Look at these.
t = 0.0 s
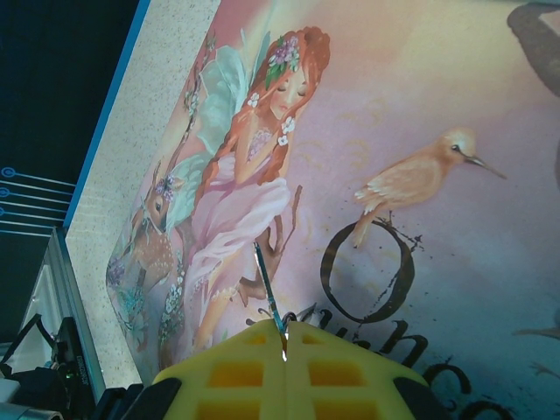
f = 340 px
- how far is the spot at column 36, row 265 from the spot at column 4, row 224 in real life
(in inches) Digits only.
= 4.1
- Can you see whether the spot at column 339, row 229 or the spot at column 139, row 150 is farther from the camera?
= spot at column 139, row 150
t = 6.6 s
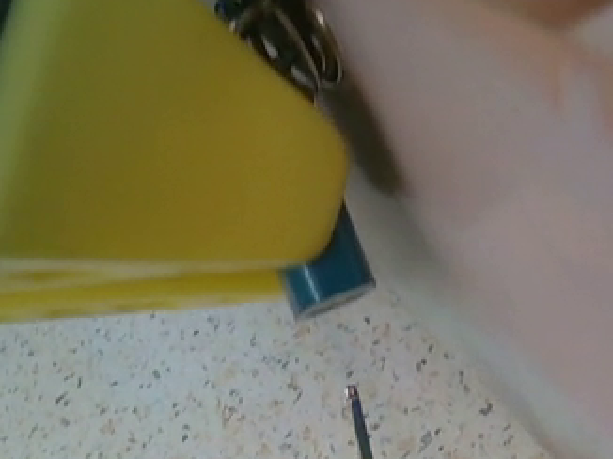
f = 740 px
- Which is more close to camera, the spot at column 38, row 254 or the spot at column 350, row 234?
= spot at column 38, row 254
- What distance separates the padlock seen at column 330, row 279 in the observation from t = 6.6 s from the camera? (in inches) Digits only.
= 3.5
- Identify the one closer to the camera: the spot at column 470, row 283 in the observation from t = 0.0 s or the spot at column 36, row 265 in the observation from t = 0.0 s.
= spot at column 470, row 283 in the observation from t = 0.0 s
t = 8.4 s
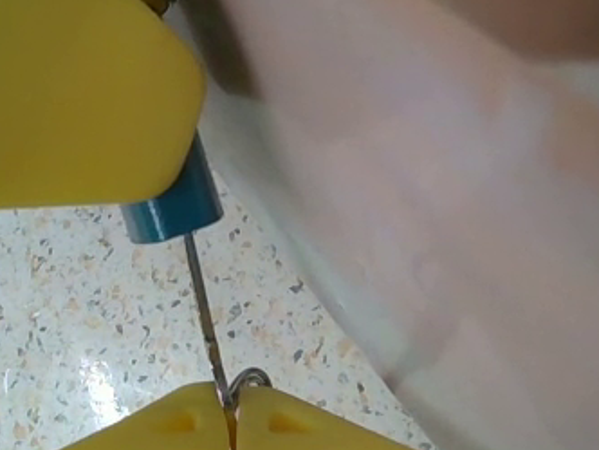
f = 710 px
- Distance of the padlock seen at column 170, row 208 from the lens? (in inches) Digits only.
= 3.2
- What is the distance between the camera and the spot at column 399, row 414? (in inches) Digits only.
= 6.7
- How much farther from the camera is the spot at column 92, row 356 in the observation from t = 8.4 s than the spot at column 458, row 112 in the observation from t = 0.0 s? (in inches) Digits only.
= 4.9
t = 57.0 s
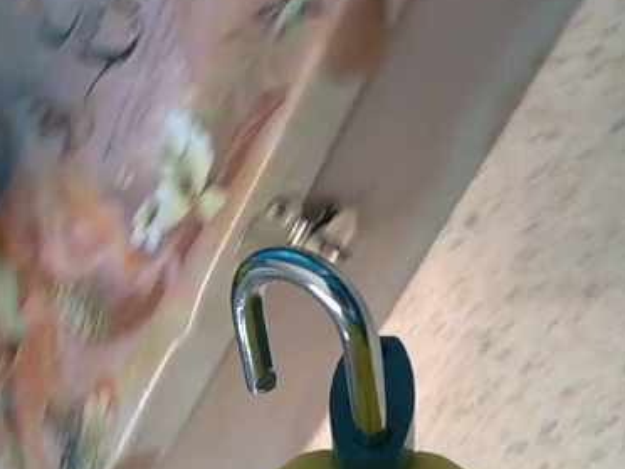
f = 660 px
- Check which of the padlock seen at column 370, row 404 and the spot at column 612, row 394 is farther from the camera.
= spot at column 612, row 394
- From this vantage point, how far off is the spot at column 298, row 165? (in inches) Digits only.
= 5.6
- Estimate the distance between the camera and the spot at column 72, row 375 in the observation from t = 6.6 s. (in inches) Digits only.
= 11.1
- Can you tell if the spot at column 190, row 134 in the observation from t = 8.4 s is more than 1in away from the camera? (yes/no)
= Yes.
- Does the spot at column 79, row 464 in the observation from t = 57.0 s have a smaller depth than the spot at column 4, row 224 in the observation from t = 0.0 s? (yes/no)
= Yes.
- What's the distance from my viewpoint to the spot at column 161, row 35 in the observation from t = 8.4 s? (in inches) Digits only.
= 2.7
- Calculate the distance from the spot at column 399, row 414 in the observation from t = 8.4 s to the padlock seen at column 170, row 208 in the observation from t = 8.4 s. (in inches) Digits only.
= 4.2
